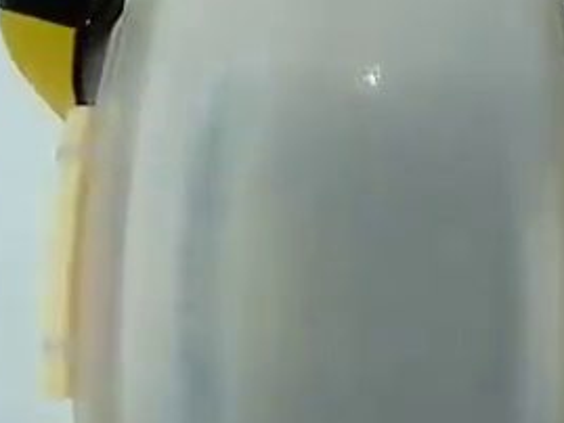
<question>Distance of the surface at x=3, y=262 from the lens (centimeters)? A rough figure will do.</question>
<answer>roughly 18 cm</answer>
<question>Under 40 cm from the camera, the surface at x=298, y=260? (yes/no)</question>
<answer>yes</answer>
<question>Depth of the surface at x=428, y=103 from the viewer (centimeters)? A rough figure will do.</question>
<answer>roughly 18 cm</answer>
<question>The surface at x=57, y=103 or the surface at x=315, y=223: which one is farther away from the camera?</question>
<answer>the surface at x=315, y=223</answer>
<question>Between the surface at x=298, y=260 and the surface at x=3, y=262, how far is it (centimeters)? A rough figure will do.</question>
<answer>roughly 14 cm</answer>
